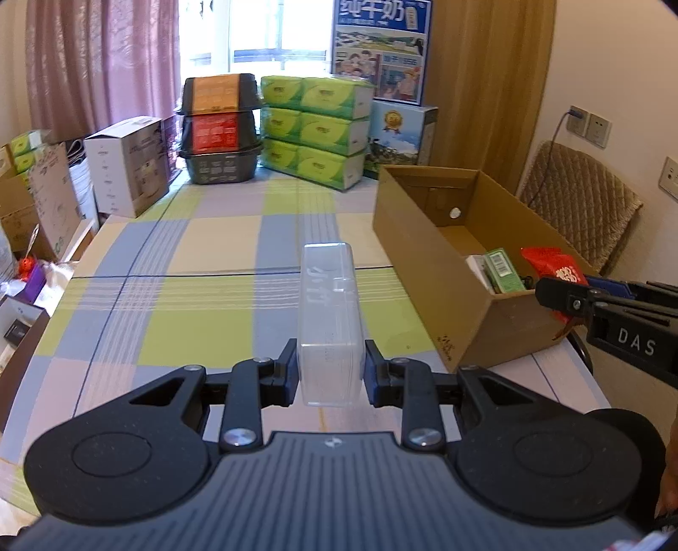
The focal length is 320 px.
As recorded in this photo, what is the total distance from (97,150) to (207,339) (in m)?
0.456

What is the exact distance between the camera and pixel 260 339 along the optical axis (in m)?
0.371

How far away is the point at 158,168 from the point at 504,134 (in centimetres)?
97.9

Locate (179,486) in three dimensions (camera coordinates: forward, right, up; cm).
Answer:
(4.2, -2.8, -3.9)

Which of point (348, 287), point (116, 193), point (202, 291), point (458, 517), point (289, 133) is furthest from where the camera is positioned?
point (289, 133)

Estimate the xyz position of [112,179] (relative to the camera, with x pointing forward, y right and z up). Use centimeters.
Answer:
(50.8, -44.8, 18.6)

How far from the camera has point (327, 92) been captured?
55.3 centimetres

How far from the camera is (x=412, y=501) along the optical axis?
43 millimetres

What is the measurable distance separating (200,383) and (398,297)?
0.382 meters

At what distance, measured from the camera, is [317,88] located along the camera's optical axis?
55.6cm

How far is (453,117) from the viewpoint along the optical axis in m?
0.774

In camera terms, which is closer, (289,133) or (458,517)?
(458,517)

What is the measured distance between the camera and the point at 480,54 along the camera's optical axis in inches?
26.37

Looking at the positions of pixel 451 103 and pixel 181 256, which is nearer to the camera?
pixel 181 256

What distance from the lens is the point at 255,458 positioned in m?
0.053

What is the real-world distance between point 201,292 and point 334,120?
0.413 meters

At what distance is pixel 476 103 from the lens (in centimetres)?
78.8
